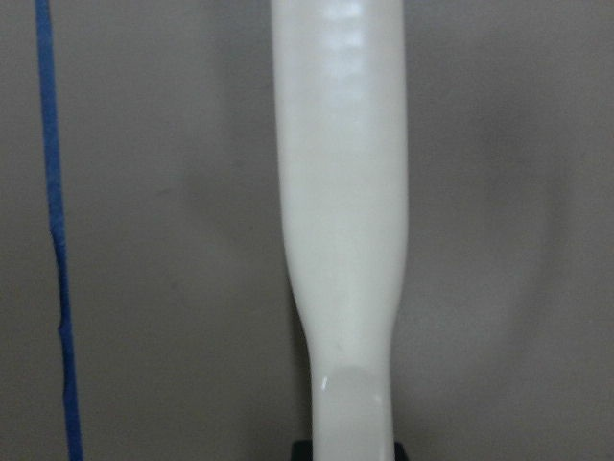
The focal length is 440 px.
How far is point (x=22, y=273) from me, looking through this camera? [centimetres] About 28.4 cm.
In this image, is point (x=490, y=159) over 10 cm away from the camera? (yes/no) Yes.
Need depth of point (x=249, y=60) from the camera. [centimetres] Approximately 25.6 cm.
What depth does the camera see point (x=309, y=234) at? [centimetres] It's 13.1 cm away.
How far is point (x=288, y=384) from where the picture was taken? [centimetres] Looks like 28.2 cm.
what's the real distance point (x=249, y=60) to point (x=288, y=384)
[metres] About 0.199 m.
